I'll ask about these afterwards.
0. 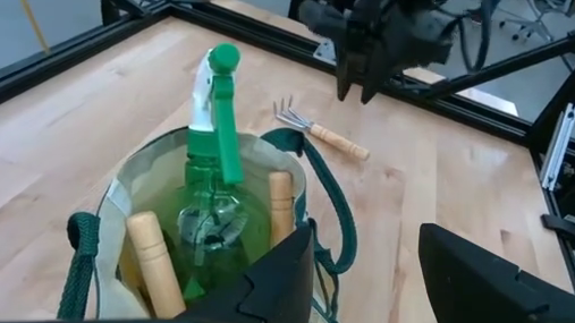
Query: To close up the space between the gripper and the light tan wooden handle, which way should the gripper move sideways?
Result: left
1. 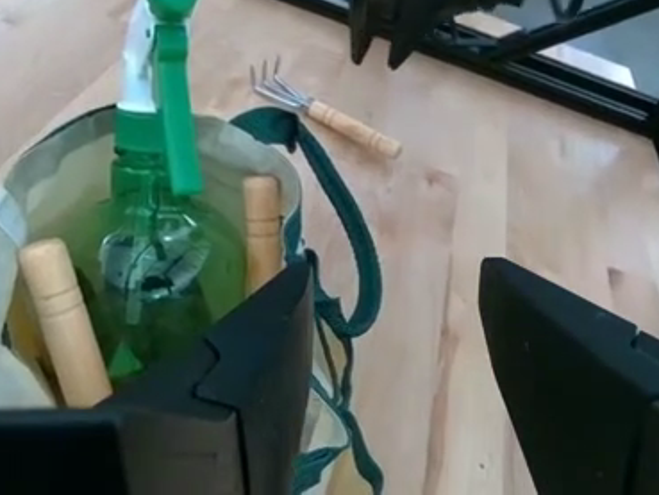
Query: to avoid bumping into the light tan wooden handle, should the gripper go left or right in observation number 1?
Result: right
